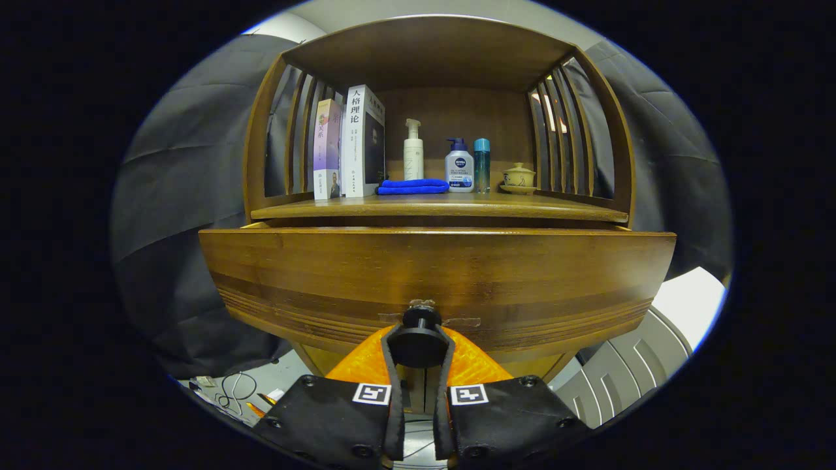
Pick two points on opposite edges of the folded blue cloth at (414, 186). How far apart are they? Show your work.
Real span ≈ 13.3 cm
Opposite edges: (378, 188), (448, 185)
Span in pixels = √((448 - 378)² + (188 - 185)²) = 70 px
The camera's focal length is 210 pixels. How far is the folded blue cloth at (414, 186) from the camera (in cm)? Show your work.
Distance from the camera = focal length × real span / span in pixels = 210 × 13.3 / 70 = 39.9 cm
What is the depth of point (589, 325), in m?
0.141
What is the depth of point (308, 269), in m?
0.143
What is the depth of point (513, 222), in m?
0.220
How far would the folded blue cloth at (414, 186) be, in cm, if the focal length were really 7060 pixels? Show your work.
Distance from the camera = focal length × real span / span in pixels = 7060 × 13.3 / 70 = 1341.4 cm
